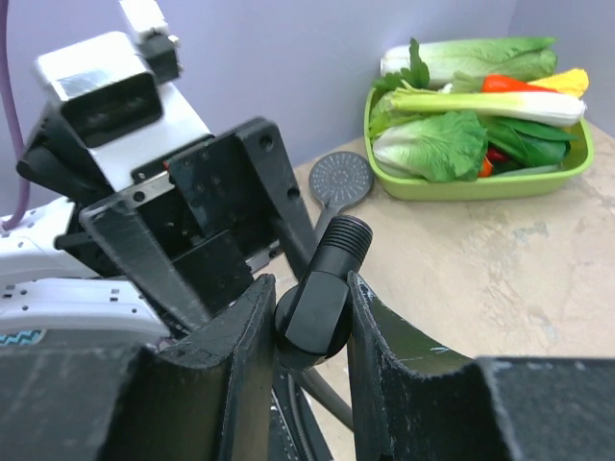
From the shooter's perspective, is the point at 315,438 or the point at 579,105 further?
the point at 579,105

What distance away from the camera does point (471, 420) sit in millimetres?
30

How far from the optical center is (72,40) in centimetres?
48.9

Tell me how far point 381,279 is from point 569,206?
342 millimetres

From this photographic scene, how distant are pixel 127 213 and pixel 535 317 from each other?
558 millimetres

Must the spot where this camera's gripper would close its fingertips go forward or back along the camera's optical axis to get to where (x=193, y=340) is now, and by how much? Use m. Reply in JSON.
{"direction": "back", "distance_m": 0.068}

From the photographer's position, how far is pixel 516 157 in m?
0.60

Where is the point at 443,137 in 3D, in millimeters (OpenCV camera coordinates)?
(190, -146, 557)

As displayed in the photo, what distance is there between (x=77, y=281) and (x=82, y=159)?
26.5 cm

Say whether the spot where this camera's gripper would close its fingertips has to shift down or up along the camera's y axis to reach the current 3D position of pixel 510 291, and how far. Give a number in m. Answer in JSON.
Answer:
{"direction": "down", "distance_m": 0.065}

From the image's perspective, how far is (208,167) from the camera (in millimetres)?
197

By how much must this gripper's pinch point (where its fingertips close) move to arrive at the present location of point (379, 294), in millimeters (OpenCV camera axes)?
(102, 73, 444)

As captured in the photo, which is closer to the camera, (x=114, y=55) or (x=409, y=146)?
(x=114, y=55)

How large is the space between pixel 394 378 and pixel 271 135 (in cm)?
18.4

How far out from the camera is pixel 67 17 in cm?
46.8

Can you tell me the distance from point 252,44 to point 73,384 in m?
0.64

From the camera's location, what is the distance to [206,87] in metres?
0.60

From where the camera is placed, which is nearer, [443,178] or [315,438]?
[315,438]

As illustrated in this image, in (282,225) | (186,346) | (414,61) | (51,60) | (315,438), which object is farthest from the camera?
(414,61)

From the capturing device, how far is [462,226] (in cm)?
63.5

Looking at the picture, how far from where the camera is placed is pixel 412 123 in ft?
1.97

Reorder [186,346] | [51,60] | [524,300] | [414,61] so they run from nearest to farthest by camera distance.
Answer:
1. [186,346]
2. [51,60]
3. [524,300]
4. [414,61]

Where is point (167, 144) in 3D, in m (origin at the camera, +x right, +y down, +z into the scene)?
(-0.076, -0.048, 0.195)

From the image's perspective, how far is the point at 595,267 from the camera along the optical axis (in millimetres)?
564

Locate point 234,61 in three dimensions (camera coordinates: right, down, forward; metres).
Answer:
(-0.126, -0.274, 0.589)

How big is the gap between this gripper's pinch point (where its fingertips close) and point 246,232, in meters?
0.09

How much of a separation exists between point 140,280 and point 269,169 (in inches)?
3.32
